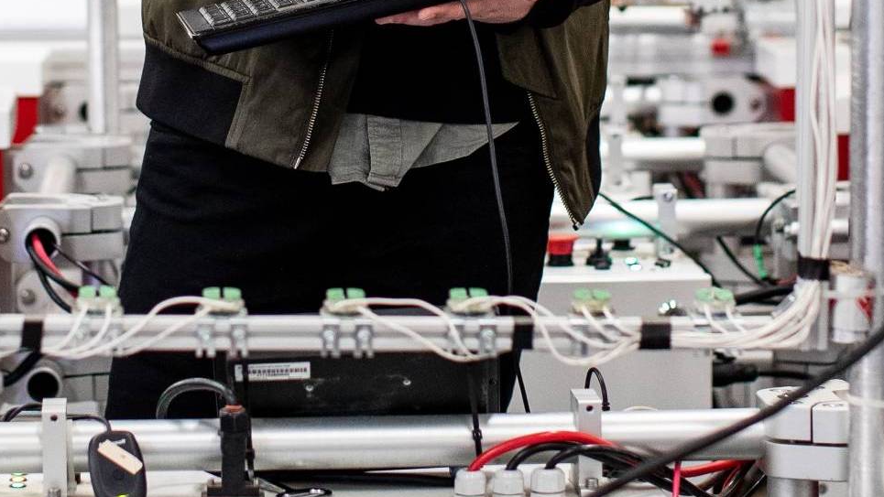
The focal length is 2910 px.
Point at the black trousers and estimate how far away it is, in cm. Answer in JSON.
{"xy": [315, 241], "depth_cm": 285.8}
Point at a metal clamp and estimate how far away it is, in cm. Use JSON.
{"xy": [57, 453], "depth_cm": 249.4}
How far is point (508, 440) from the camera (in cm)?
255.4
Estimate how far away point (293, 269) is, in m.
2.85
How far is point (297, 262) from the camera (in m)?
2.85
